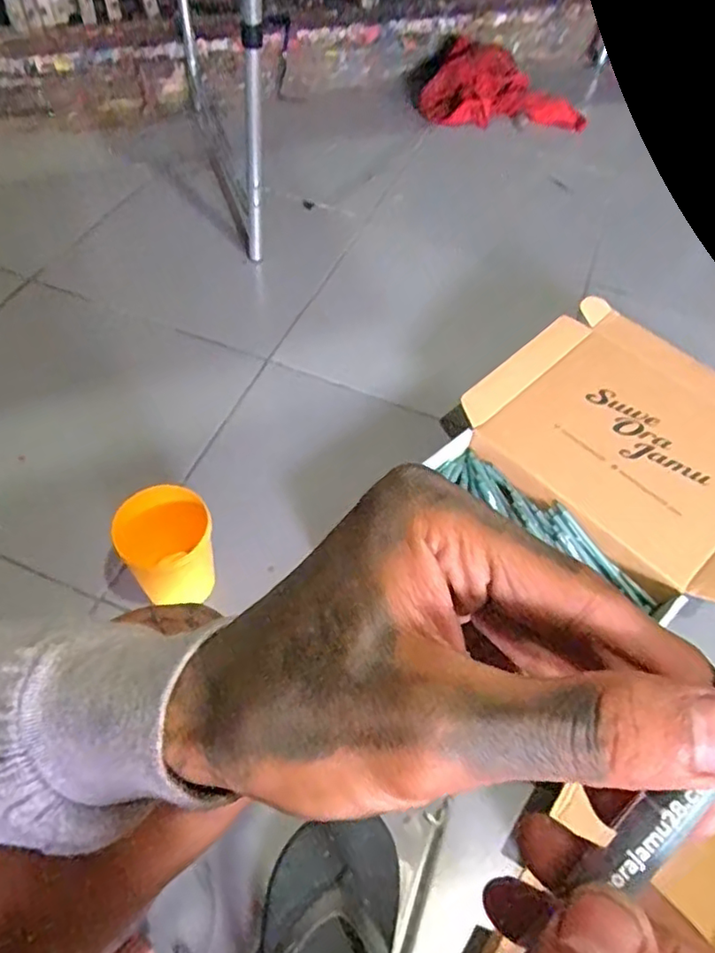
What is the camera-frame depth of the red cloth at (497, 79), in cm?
132.6
